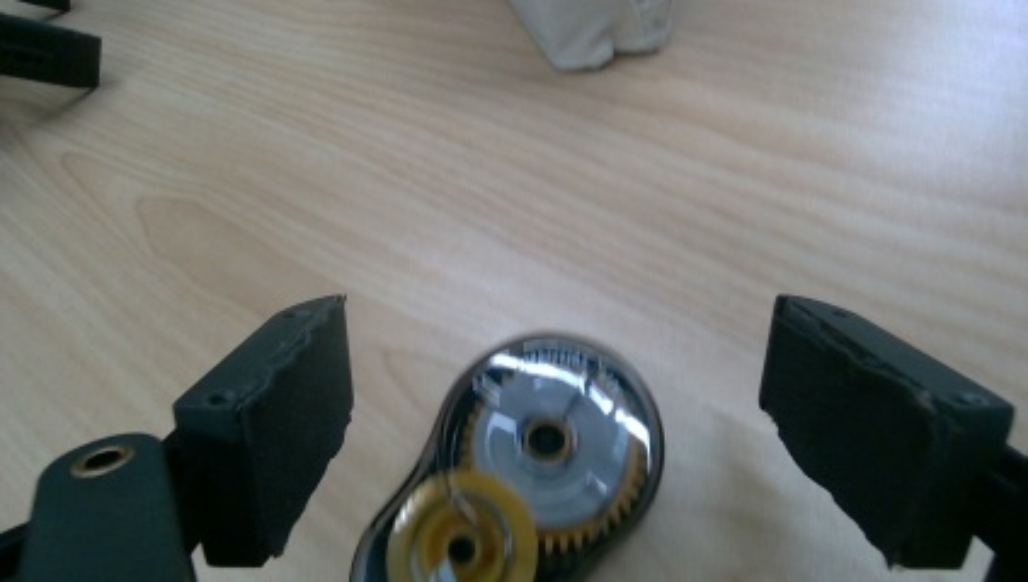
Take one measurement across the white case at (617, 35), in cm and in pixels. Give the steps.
True span ~ 4.9 cm
Edges: (532, 35), (670, 35)
Span in the image = 670 - 532 = 138 px
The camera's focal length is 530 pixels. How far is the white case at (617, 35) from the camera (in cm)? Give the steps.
Depth = focal length * true span / span in the image = 530 * 4.9 / 138 = 18.8 cm
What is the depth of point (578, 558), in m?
0.103
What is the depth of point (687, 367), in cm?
12.8
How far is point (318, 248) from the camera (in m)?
0.169
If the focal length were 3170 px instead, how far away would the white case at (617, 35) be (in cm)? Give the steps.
Depth = focal length * true span / span in the image = 3170 * 4.9 / 138 = 112.6 cm
